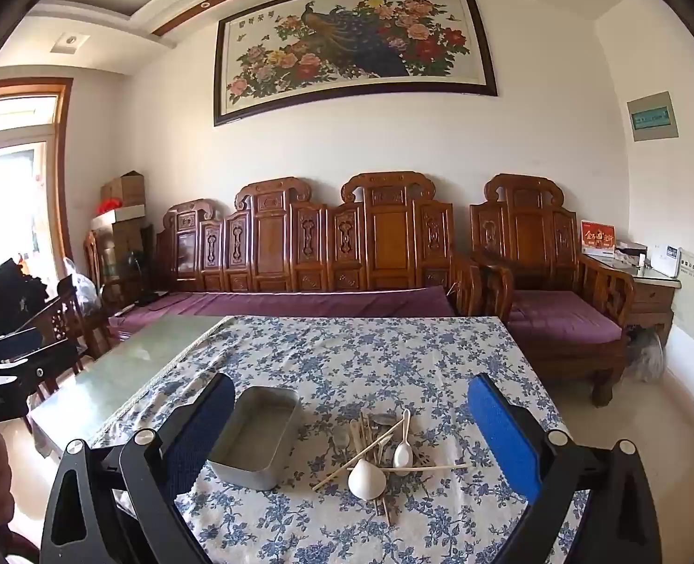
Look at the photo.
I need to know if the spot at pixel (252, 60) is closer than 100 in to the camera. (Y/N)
Y
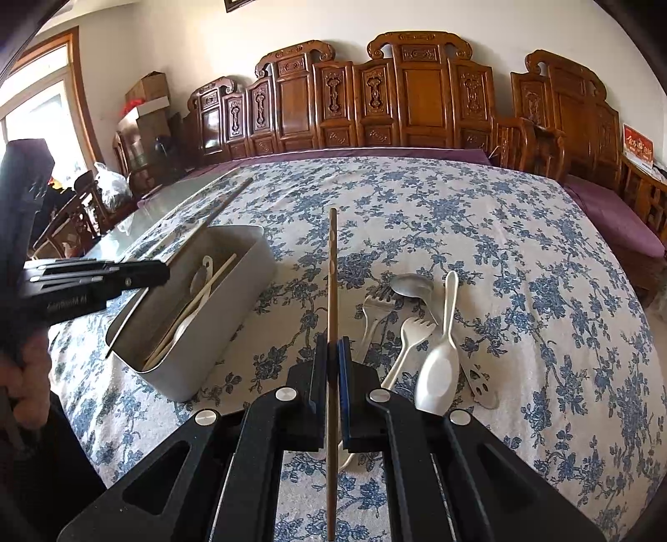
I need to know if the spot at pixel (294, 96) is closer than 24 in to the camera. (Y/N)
N
